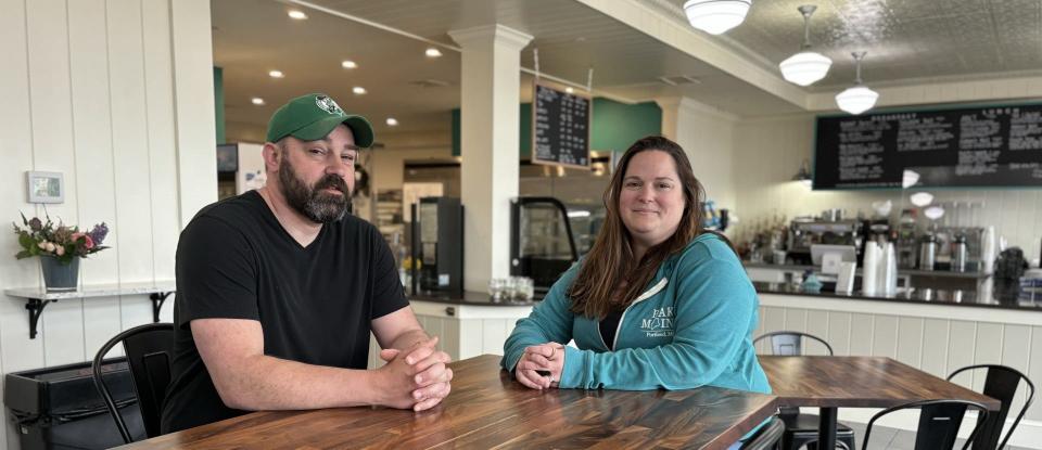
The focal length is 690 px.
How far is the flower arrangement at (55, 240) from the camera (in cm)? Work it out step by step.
Edges: (13, 227), (109, 231)
True size ≈ 37.1 cm
Size in the image = √((109 − 13)² + (231 − 227)²) = 96 px
Depth = focal length × true size / size in the image = 690 × 37.1 / 96 = 266.7 cm
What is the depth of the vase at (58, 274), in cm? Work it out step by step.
Edges: (42, 274), (79, 274)
True size ≈ 14.4 cm
Size in the image = 79 − 42 = 37 px
Depth = focal length × true size / size in the image = 690 × 14.4 / 37 = 268.5 cm
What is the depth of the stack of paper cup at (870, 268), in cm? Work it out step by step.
Edges: (875, 241), (867, 296)
True size ≈ 36.9 cm
Size in the image = √((875 − 867)² + (296 − 241)²) = 56 px
Depth = focal length × true size / size in the image = 690 × 36.9 / 56 = 454.7 cm
